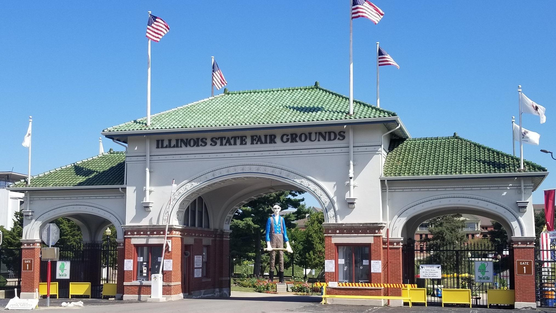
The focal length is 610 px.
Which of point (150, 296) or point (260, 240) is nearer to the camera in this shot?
point (150, 296)

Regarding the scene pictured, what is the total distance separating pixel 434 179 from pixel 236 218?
27.1 meters

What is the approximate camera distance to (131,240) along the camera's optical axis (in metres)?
26.9

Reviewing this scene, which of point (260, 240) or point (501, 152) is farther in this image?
point (260, 240)

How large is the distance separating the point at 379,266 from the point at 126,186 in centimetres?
1150

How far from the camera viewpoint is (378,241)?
24.2 metres

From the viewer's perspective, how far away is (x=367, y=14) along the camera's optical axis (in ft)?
79.3

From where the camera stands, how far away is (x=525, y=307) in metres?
23.2

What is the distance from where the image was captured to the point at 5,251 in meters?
52.5

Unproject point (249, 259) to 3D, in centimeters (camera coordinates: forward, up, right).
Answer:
(4969, -832, -230)

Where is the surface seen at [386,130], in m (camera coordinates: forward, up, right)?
(25.66, 1.08, 4.54)

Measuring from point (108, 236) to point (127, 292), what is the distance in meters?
12.4

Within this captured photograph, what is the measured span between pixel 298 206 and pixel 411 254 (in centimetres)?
2310

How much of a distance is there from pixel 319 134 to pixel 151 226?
8316 millimetres

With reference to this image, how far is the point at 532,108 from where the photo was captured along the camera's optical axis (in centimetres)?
2408

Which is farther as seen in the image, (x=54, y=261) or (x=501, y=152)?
(x=54, y=261)

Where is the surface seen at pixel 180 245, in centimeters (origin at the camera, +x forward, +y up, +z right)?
(2730, -395, -432)

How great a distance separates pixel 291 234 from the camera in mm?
58500

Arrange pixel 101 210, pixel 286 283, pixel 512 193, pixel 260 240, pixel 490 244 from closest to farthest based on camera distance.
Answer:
pixel 512 193
pixel 101 210
pixel 286 283
pixel 260 240
pixel 490 244

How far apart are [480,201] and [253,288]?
73.8 feet

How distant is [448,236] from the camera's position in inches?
2178

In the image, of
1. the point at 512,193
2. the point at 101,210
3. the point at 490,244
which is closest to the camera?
the point at 512,193

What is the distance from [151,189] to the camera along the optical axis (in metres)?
26.7
